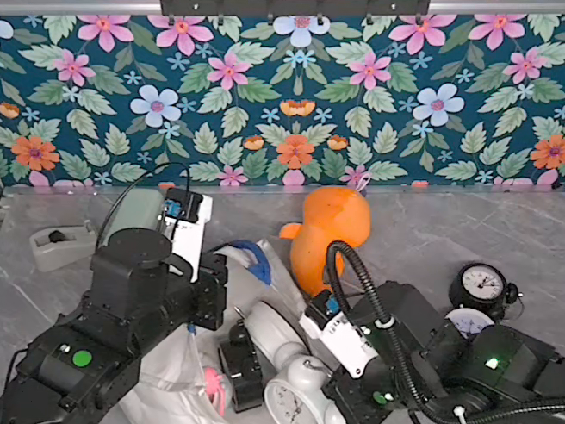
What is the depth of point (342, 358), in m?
0.67
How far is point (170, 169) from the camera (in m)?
1.24
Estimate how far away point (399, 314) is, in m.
0.56
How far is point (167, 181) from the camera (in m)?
1.26
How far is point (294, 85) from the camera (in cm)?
109.4
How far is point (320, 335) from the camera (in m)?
0.68
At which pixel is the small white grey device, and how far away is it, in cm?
(53, 252), 109.3 cm
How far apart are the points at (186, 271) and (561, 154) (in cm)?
87.7
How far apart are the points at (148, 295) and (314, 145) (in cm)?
70.5
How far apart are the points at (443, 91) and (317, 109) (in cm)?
22.0
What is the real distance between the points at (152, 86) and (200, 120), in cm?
10.7
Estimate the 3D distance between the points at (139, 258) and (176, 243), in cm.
10.7
